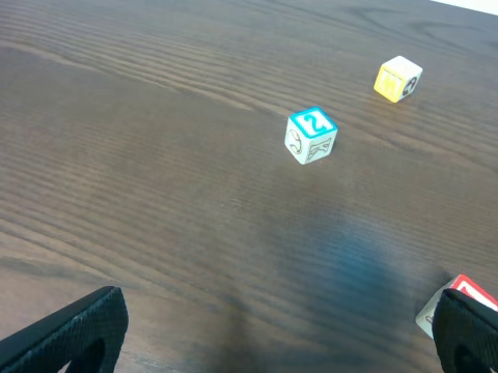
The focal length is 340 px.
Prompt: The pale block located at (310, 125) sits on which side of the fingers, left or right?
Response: right

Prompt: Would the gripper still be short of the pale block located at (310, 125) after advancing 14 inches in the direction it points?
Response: No.

